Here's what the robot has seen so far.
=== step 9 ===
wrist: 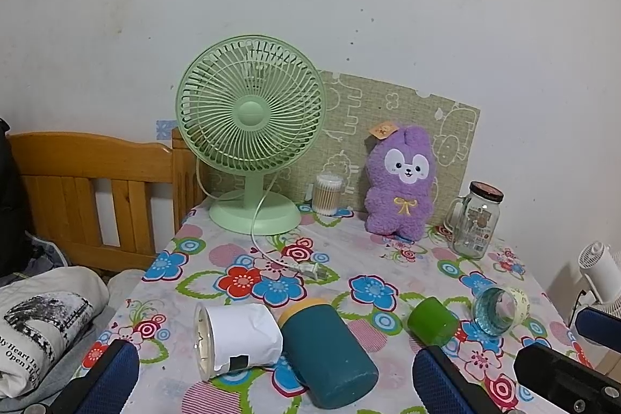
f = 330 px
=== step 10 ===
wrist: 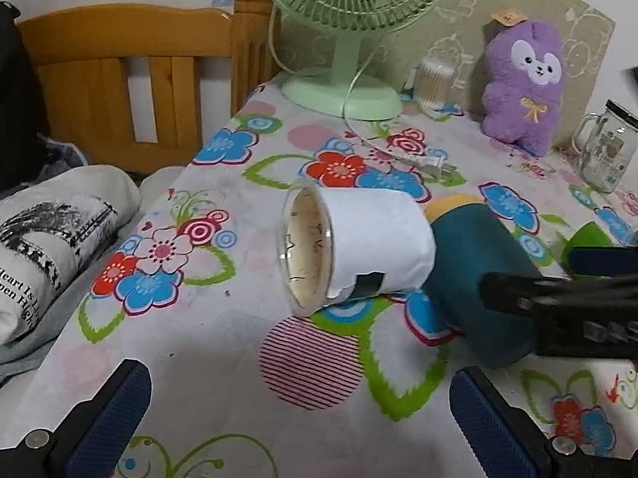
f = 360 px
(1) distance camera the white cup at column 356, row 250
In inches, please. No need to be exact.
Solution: Roughly 7 inches
